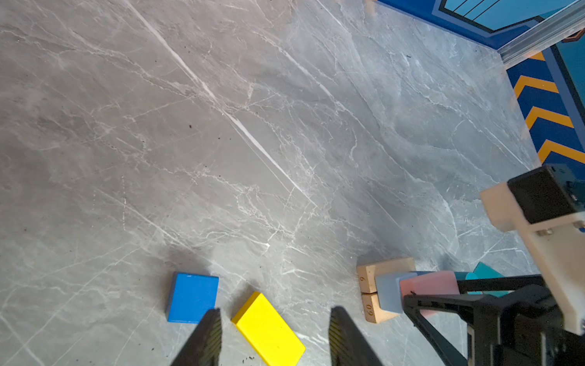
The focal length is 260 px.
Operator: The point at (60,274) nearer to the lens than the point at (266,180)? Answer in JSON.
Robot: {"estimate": true}
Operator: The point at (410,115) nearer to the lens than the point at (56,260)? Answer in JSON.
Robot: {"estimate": false}
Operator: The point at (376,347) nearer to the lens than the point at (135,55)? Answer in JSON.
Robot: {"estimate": false}
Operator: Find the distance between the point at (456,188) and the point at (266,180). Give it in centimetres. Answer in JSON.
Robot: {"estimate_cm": 32.2}
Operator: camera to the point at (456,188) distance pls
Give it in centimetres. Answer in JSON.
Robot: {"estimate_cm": 42.4}
